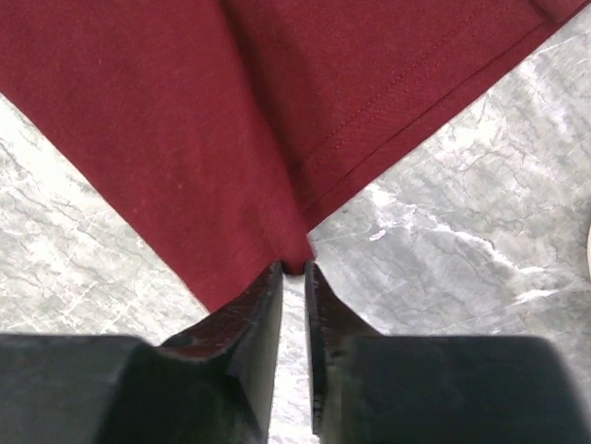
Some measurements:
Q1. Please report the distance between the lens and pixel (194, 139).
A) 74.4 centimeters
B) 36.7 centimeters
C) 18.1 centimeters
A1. C

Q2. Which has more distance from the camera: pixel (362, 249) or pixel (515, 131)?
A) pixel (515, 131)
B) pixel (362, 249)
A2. B

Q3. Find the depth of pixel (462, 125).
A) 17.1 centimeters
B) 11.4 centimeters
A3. A

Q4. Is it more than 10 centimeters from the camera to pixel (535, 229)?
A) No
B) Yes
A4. B

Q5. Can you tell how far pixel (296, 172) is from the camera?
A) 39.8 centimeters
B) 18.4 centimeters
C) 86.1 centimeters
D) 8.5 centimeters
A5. B

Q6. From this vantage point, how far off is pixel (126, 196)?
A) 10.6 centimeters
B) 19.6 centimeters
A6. B

